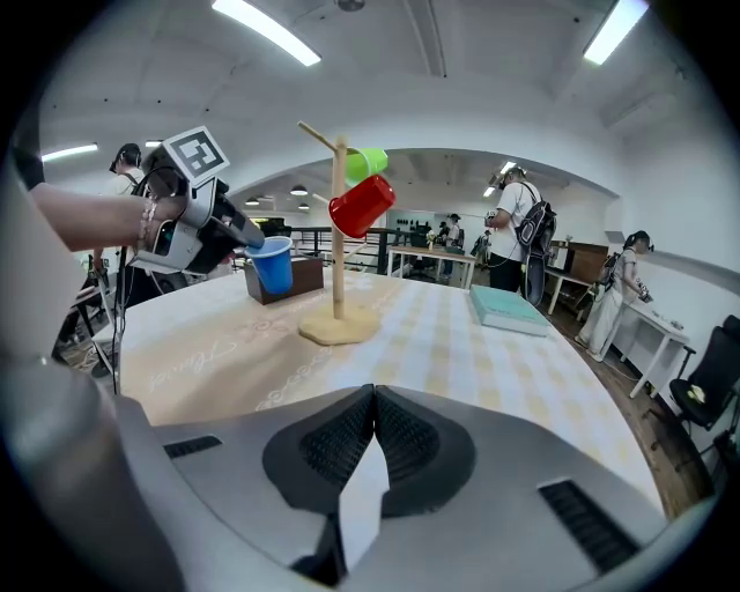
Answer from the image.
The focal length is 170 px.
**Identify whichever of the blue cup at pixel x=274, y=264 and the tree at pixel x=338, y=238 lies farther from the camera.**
The tree

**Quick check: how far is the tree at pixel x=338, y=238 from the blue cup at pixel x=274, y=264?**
11.0 centimeters

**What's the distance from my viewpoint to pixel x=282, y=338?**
27.8 centimeters

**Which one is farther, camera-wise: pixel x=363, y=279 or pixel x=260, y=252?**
Pixel x=363, y=279

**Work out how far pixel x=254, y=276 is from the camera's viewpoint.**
38.4 centimeters

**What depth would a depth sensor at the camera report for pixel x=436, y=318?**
38.4 centimeters

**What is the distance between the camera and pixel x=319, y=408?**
7.2 centimeters

